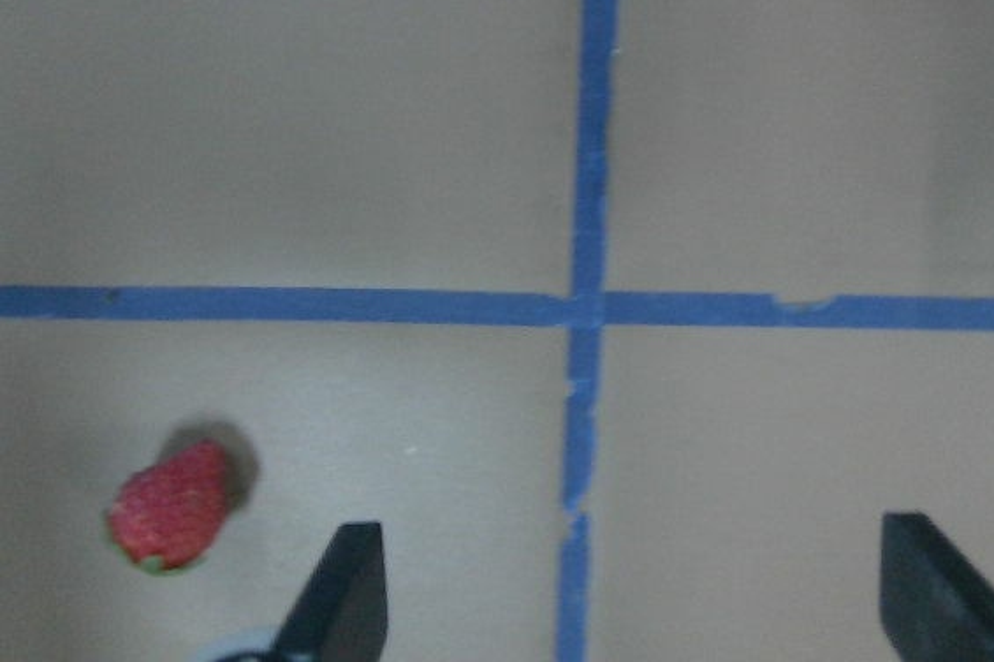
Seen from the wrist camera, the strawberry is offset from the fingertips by one hundred twenty-one millimetres to the left.
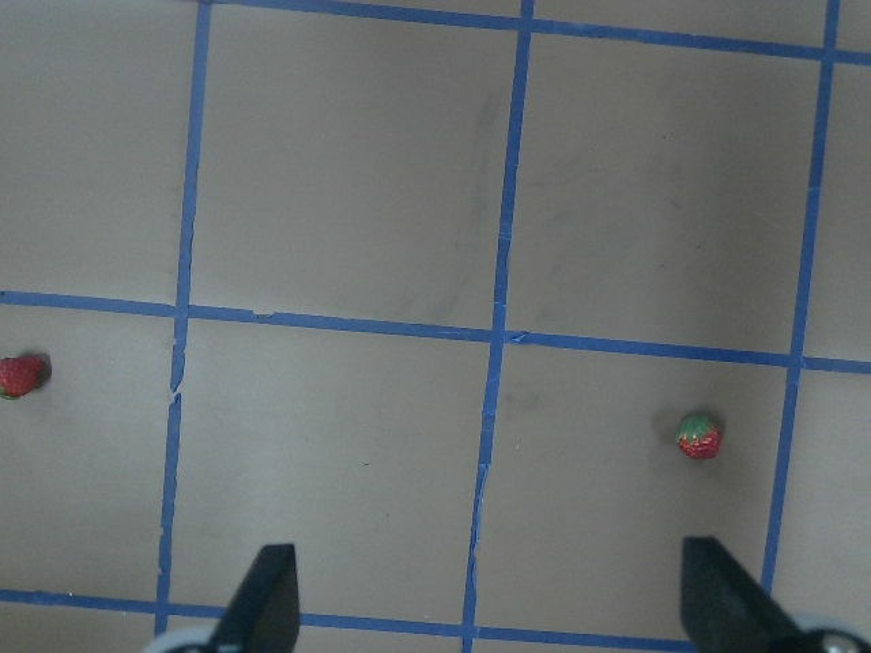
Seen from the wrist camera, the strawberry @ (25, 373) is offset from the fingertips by three hundred nineteen millimetres to the left.
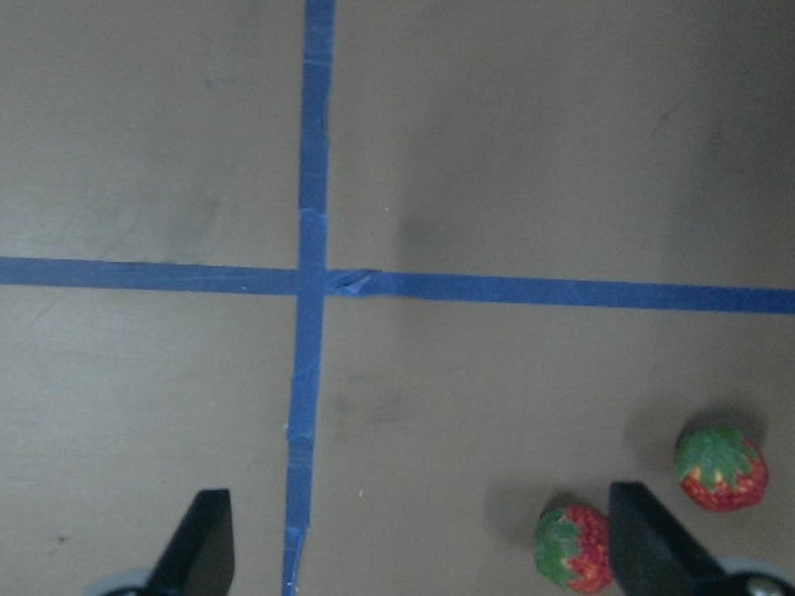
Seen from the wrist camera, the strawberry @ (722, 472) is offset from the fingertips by one hundred fifteen millimetres to the right.
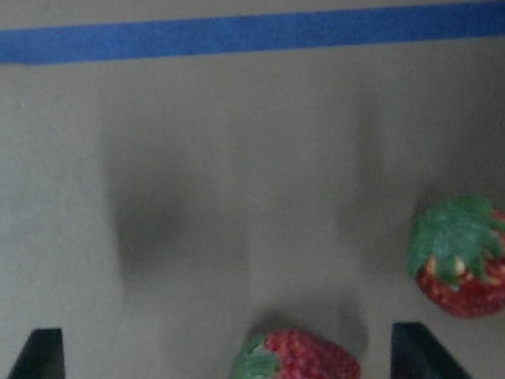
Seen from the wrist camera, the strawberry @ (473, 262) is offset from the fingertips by sixty-two millimetres to the right.
